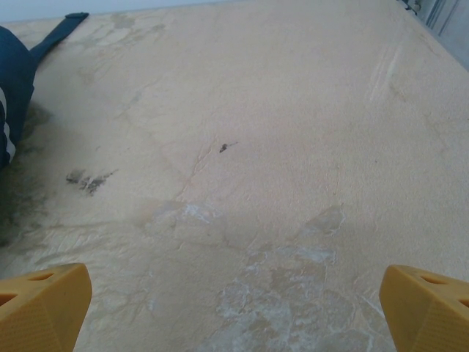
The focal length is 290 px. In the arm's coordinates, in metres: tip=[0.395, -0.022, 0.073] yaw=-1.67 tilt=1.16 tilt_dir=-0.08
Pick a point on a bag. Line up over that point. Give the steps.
Bag: at (20, 62)
Where the gripper would land: (240, 322)
Error right in the picture ≈ -0.153 m
Error up in the picture ≈ 0.156 m
Picture right, in the arm's axes = (cos(yaw), sin(yaw)) = (cos(-1.67), sin(-1.67)) = (-0.099, -0.995)
Picture up, in the arm's axes = (-sin(yaw), cos(yaw)) = (0.995, -0.099)
Move = error right × picture right + error up × picture up = -0.153 × (-0.099, -0.995) + 0.156 × (0.995, -0.099) = (0.170, 0.137) m
New position = tip + move = (0.395, -0.022) + (0.170, 0.137) = (0.565, 0.115) m
Length of the move = √(0.170² + 0.137²) = 0.218 m
Lined up to begin with (within 0.02 m)? 0.218 ≥ 0.02, so no
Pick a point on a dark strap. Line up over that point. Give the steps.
Dark strap: at (72, 20)
Where the gripper would land: (240, 322)
Error right in the picture ≈ -0.204 m
Error up in the picture ≈ 0.337 m
Picture right, in the arm's axes = (cos(yaw), sin(yaw)) = (cos(-1.67), sin(-1.67)) = (-0.099, -0.995)
Picture up, in the arm's axes = (-sin(yaw), cos(yaw)) = (0.995, -0.099)
Move = error right × picture right + error up × picture up = -0.204 × (-0.099, -0.995) + 0.337 × (0.995, -0.099) = (0.356, 0.170) m
New position = tip + move = (0.395, -0.022) + (0.356, 0.170) = (0.751, 0.148) m
Length of the move = √(0.356² + 0.170²) = 0.395 m
Lined up to begin with (within 0.02 m)? 0.395 ≥ 0.02, so no
